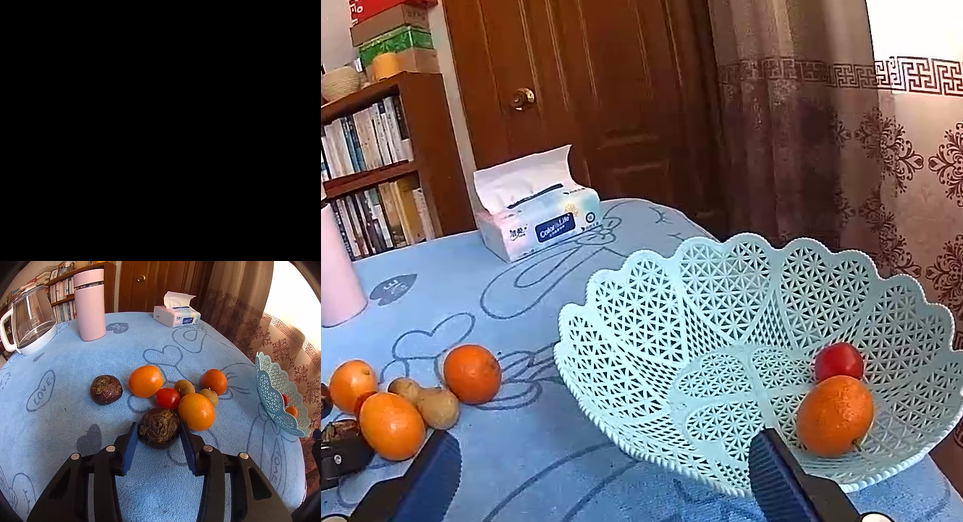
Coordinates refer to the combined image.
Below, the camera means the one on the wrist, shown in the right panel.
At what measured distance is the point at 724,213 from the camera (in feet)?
4.562

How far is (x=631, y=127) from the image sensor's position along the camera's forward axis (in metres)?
1.316

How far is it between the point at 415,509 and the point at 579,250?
1.314ft

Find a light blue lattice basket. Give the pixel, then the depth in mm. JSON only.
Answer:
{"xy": [721, 309], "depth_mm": 302}

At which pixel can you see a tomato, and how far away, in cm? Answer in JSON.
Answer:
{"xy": [838, 361], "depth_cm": 22.8}

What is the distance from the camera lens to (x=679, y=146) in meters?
1.333

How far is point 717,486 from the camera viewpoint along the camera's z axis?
12.9 cm

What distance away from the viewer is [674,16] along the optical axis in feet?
3.906

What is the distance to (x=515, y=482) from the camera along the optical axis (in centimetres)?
19.8

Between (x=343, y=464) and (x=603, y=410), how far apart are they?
5.88 inches

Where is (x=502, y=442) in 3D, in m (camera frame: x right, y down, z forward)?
(-0.078, 0.101, 0.226)

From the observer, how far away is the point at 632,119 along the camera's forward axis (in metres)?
1.308

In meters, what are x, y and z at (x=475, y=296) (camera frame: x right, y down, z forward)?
(-0.156, 0.032, 0.396)

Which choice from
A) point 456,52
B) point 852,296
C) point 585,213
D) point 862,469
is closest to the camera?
point 862,469

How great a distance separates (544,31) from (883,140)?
100.7cm

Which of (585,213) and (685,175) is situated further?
(685,175)

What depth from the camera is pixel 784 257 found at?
30.5 cm

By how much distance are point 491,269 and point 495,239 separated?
4.0cm

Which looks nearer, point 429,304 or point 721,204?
point 429,304
